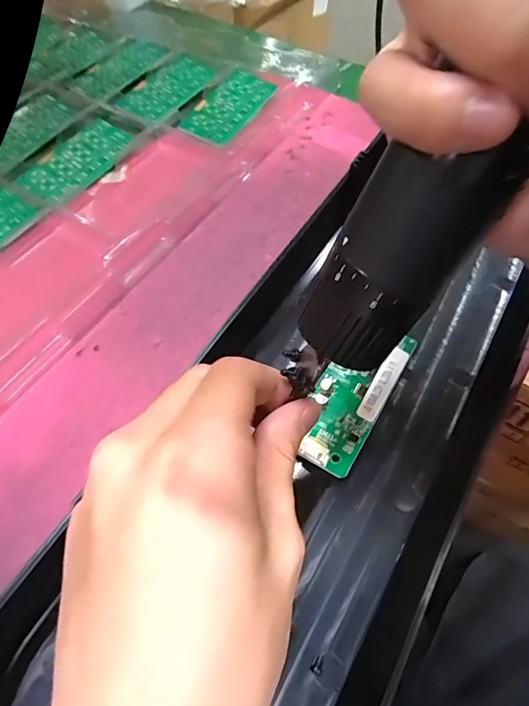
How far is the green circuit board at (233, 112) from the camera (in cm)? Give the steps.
Edges: (197, 137), (258, 76)
Actual size ≈ 7.6 cm
Size in the image = √((258 - 197)² + (137 - 76)²) = 86 px
Focal length ≈ 440 px
Distance = focal length × actual size / size in the image = 440 × 7.6 / 86 = 38.9 cm
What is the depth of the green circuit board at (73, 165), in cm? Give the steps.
Edges: (36, 195), (123, 130)
Actual size ≈ 8.9 cm
Size in the image = √((123 - 36)² + (195 - 130)²) = 109 px
Distance = focal length × actual size / size in the image = 440 × 8.9 / 109 = 35.9 cm
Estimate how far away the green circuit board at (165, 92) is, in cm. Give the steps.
Edges: (133, 115), (205, 63)
Actual size ≈ 8.3 cm
Size in the image = √((205 - 133)² + (115 - 63)²) = 89 px
Distance = focal length × actual size / size in the image = 440 × 8.3 / 89 = 41.0 cm
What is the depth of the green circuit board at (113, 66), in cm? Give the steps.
Edges: (84, 95), (155, 44)
Actual size ≈ 8.7 cm
Size in the image = √((155 - 84)² + (95 - 44)²) = 87 px
Distance = focal length × actual size / size in the image = 440 × 8.7 / 87 = 44.0 cm
